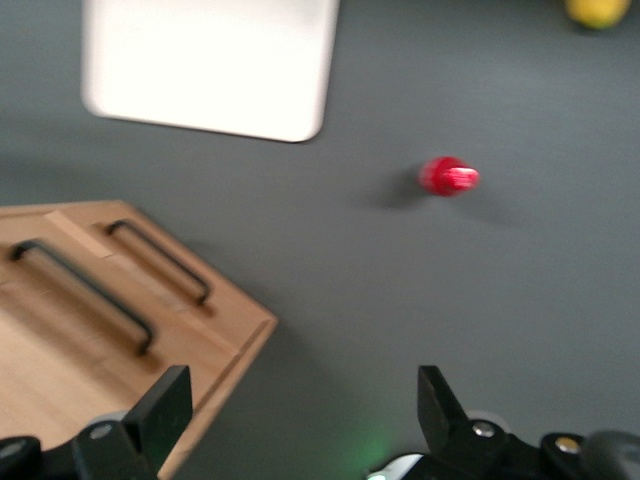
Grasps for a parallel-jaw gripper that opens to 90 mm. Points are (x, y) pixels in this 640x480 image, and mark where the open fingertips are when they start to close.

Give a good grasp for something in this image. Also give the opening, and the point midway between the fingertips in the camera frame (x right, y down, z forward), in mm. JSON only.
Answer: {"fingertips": [[423, 170], [488, 181]], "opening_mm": 77, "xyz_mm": [156, -77, 456]}

